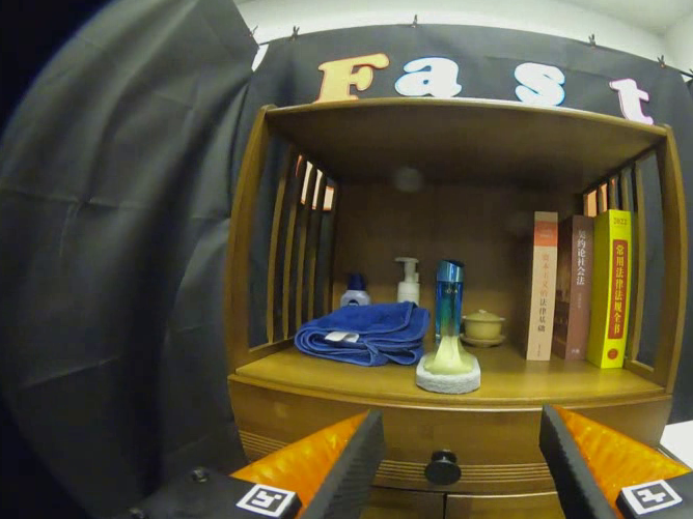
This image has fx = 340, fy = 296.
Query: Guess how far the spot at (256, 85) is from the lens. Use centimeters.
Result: 137.8 centimeters.
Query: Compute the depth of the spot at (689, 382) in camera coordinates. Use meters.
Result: 0.658 meters.
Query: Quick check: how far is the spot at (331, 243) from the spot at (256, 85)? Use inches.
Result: 46.5 inches.
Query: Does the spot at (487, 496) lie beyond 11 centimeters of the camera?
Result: Yes.
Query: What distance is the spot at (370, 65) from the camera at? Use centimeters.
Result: 127.0 centimeters.
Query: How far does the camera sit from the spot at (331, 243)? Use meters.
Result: 0.746 meters.
